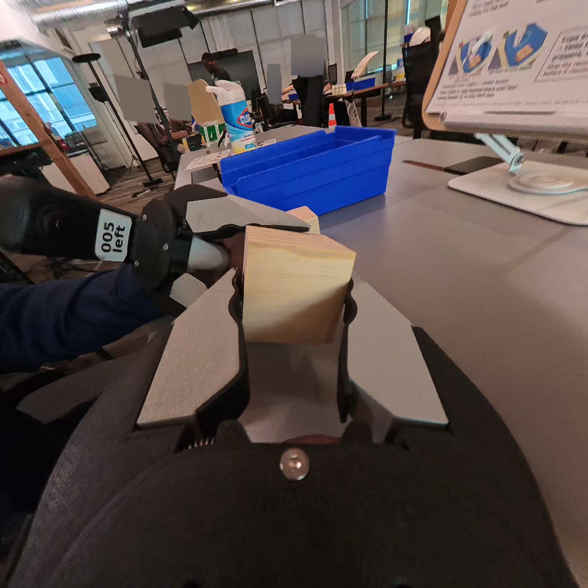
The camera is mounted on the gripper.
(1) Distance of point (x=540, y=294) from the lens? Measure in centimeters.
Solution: 23.1 cm
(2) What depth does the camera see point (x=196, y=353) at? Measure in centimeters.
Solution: 7.9 cm
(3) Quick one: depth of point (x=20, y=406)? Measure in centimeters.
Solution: 41.2 cm
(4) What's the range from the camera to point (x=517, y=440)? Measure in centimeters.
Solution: 15.2 cm
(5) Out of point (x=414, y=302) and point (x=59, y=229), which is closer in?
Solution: point (x=59, y=229)
